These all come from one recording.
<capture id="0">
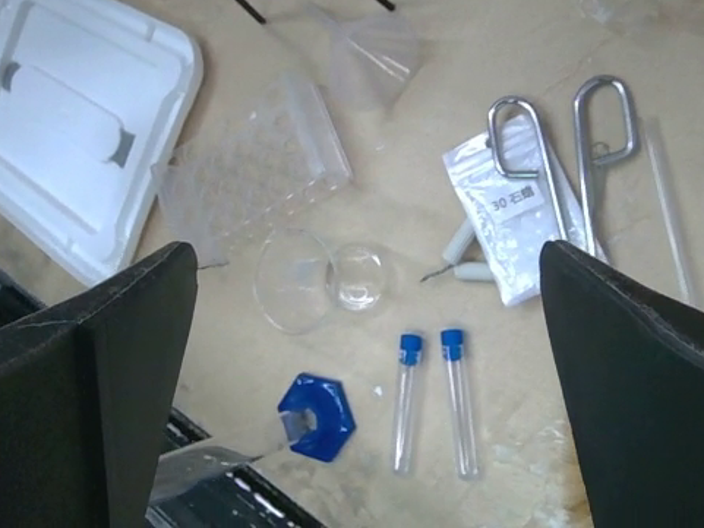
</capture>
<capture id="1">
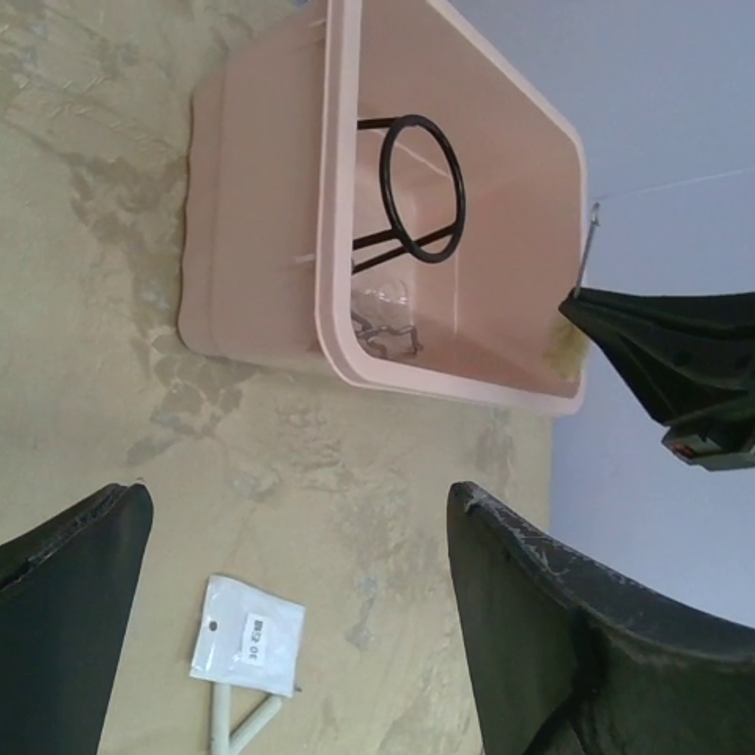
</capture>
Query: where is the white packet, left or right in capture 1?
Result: left
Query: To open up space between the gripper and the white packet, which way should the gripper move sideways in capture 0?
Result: left
